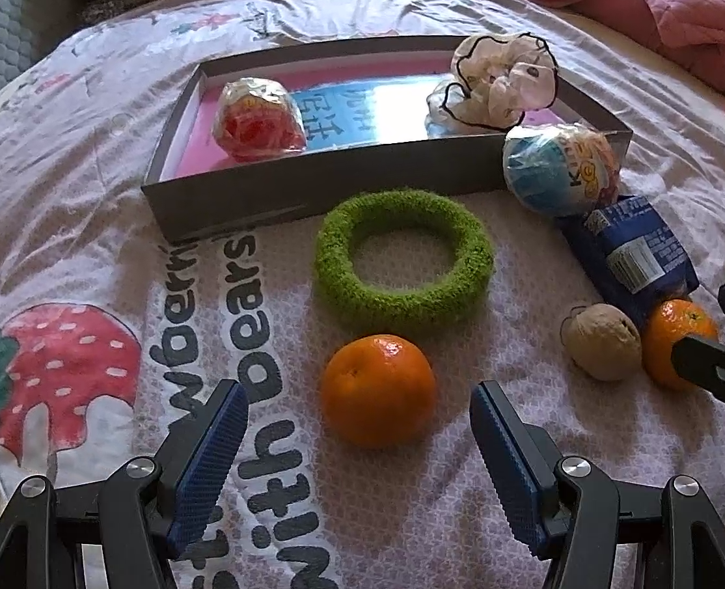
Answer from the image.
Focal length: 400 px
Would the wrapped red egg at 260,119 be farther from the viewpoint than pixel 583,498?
yes
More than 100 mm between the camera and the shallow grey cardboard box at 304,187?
yes
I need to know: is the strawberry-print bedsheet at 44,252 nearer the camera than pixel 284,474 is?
no
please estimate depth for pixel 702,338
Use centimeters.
Maybe 10.9 cm.
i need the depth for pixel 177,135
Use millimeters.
I'd say 241 mm.
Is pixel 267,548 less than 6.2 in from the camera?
yes
